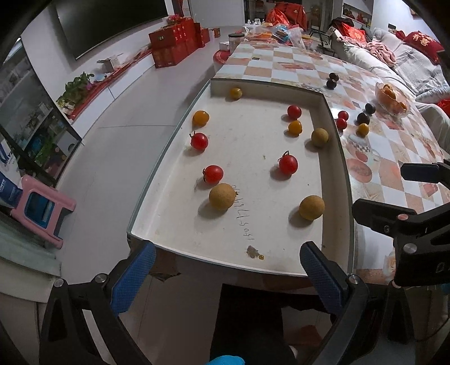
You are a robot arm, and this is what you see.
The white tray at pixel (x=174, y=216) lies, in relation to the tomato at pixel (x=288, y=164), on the left side of it in the image.
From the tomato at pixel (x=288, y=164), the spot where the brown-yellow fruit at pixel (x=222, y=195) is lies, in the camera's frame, 2.8 inches left, 1.4 inches down and 0.8 inches back.
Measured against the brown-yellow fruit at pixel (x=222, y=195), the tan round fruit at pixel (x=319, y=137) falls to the right in the image.
